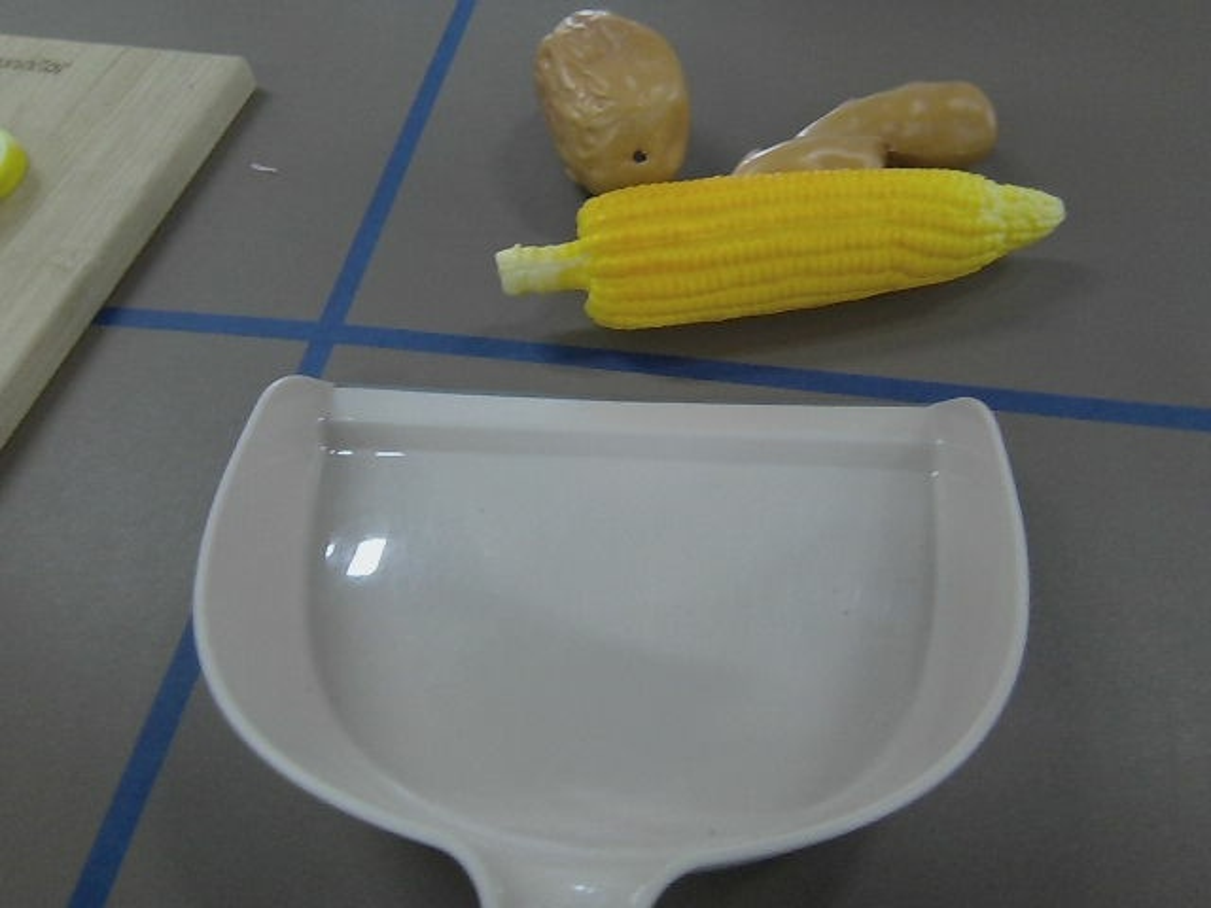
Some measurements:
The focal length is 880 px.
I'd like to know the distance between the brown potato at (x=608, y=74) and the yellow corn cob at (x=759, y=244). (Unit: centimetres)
10.1 cm or so.
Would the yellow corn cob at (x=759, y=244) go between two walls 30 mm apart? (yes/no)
No.
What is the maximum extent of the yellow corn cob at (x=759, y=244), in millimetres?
It's 209 mm long.
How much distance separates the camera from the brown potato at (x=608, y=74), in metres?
0.343 m from the camera.
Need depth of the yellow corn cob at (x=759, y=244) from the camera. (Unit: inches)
Looks like 12.0 in.
